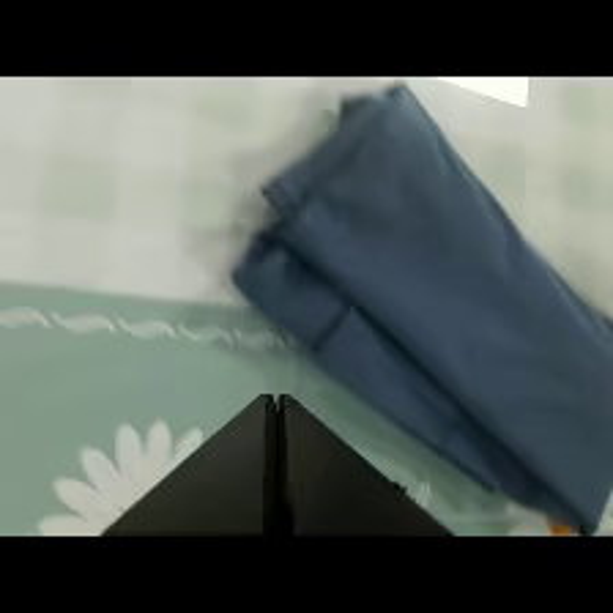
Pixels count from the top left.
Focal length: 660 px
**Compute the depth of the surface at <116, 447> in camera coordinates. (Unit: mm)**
The surface at <116, 447> lies at roughly 352 millimeters from the camera.

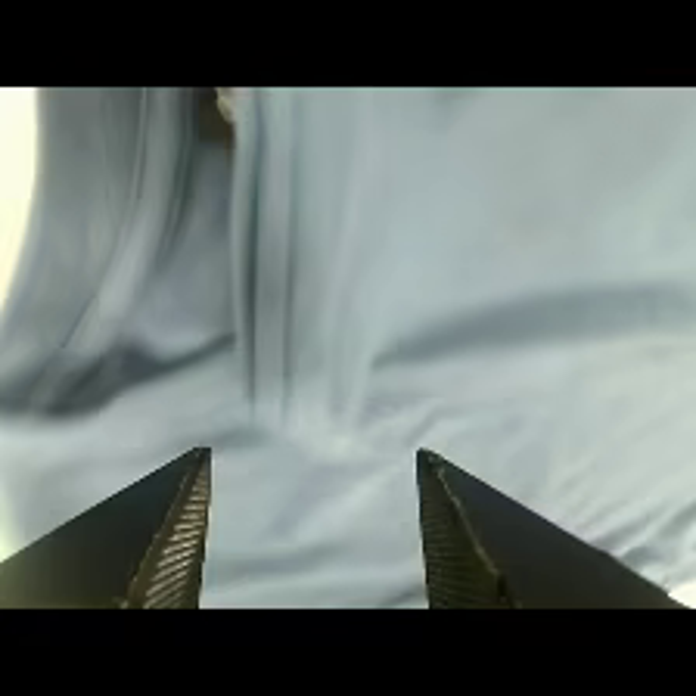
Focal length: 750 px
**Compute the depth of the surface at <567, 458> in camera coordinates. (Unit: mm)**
The surface at <567, 458> lies at roughly 323 millimeters from the camera.

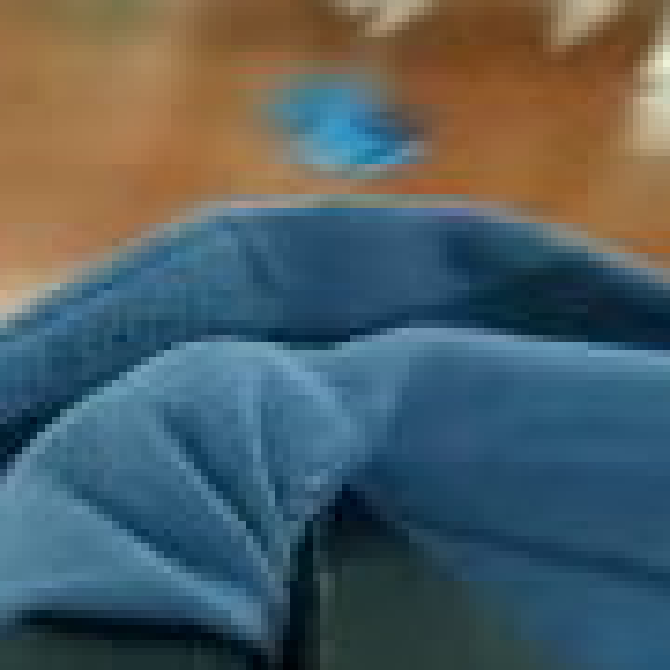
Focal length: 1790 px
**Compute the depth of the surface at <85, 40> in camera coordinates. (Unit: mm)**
The surface at <85, 40> lies at roughly 2279 millimeters from the camera.

